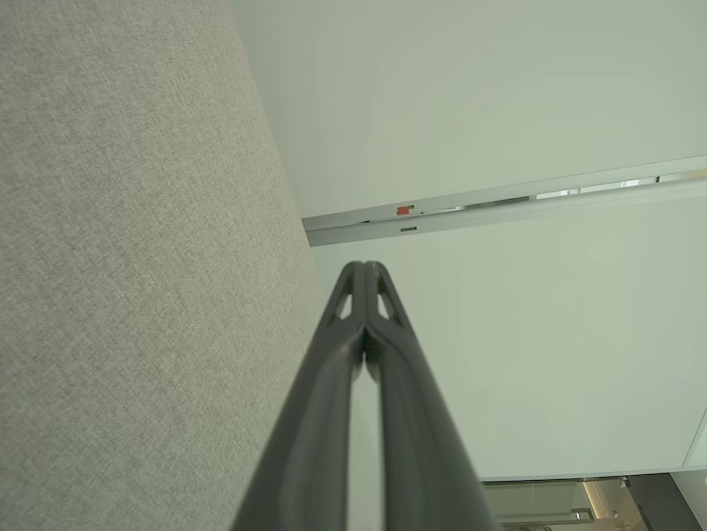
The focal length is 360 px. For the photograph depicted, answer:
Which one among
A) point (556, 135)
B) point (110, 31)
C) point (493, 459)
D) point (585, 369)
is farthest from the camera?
point (493, 459)

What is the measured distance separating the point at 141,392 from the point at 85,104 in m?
0.146

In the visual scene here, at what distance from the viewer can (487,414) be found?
41.47 inches

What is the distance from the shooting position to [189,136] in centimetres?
24.4

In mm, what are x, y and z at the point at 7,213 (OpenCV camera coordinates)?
(-133, -20, 133)

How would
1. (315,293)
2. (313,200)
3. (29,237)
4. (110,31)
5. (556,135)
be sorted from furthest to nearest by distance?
(313,200) > (556,135) > (315,293) > (110,31) > (29,237)

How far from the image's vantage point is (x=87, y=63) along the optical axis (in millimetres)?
173

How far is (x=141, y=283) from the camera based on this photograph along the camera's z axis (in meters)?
0.190

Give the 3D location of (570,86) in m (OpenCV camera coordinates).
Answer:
(0.375, -0.308, 0.602)

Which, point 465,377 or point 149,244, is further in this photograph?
point 465,377

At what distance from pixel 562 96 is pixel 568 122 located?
4.8 cm

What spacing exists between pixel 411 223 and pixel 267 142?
453mm

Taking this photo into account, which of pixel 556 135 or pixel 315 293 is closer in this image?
pixel 315 293

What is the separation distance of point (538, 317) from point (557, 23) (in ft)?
2.004

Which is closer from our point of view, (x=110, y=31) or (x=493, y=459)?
(x=110, y=31)

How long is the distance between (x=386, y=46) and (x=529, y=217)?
1.427 feet

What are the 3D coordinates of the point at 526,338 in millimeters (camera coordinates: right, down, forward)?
(434, 182, 900)

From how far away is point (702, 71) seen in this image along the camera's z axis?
0.557m

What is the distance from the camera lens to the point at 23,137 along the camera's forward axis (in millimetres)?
141

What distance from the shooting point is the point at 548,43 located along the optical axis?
1.882 ft

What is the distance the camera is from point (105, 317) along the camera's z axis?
0.169 m

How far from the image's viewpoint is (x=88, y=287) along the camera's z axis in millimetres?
162

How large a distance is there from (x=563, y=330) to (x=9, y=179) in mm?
999
